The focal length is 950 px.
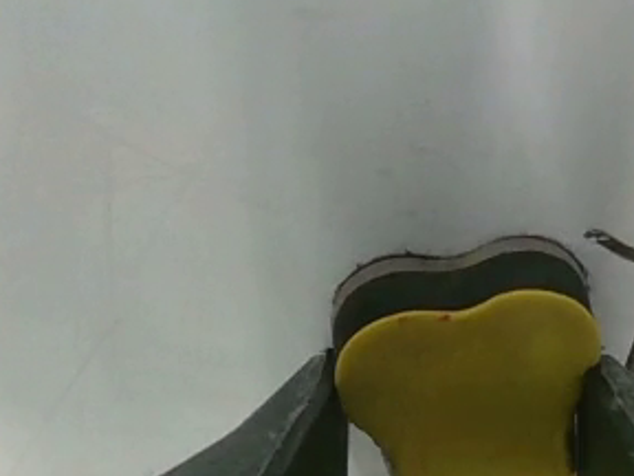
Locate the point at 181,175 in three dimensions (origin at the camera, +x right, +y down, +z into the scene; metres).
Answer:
(-0.018, -0.009, 0.138)

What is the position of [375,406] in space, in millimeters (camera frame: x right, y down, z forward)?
(9, 24, 133)

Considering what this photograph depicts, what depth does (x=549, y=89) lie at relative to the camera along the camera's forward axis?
0.419 ft

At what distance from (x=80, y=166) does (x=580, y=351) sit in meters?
0.07

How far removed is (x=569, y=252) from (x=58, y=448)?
0.296 ft

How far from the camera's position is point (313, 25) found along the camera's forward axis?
12.5cm

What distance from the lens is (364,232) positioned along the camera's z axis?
0.14 metres

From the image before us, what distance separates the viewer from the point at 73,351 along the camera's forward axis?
155 millimetres

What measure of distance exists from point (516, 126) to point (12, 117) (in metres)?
0.07

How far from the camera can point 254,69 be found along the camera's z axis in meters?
0.13

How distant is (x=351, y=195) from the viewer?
0.14m

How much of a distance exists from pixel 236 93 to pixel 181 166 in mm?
14

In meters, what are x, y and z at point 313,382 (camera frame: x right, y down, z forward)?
(0.000, 0.019, 0.129)

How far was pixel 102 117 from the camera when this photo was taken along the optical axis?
0.439 ft

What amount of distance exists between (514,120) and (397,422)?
1.78 inches

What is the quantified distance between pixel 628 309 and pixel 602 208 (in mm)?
20

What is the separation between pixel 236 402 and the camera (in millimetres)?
160

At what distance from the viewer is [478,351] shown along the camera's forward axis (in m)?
0.13

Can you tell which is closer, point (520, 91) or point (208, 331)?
point (520, 91)
